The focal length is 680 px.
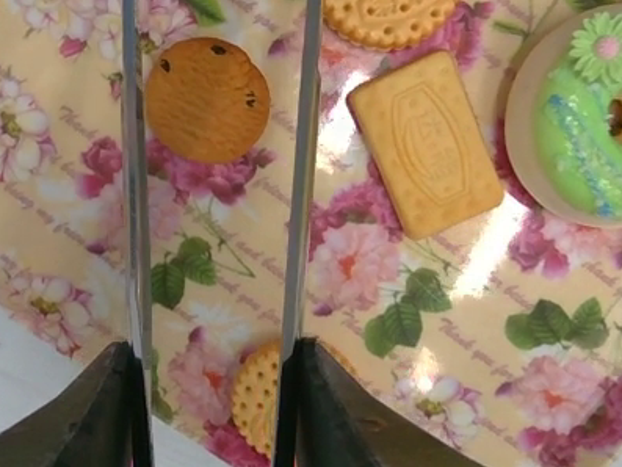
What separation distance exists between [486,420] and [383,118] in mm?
119

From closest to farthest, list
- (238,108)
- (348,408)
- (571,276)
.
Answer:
(348,408) → (238,108) → (571,276)

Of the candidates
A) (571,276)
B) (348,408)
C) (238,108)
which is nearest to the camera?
(348,408)

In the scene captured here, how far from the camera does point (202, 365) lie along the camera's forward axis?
25.1 cm

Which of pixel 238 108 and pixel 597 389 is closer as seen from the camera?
pixel 238 108

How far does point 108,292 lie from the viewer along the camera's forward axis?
0.244m

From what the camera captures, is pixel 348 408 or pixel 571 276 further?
pixel 571 276

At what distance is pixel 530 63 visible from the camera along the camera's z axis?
22.8cm

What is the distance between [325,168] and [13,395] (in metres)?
0.149

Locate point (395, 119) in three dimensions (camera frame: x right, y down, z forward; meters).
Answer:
(0.027, -0.037, 0.232)

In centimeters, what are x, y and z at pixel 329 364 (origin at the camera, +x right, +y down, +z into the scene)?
(0.3, 2.4, 12.6)

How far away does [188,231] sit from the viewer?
0.242 m

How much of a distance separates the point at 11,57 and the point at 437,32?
5.81 inches

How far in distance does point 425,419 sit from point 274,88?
134mm

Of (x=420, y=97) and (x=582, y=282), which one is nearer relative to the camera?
(x=420, y=97)

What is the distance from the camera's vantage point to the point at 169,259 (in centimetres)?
24.3

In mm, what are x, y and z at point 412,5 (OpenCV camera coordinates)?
(31, -72, 226)

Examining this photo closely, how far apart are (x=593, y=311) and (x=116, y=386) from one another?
0.198 m

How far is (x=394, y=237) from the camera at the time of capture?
0.247 metres

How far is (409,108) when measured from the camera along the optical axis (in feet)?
0.762

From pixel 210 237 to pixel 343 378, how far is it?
132 millimetres

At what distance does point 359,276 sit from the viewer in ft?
0.812

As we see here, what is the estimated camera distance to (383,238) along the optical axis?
24.6 cm
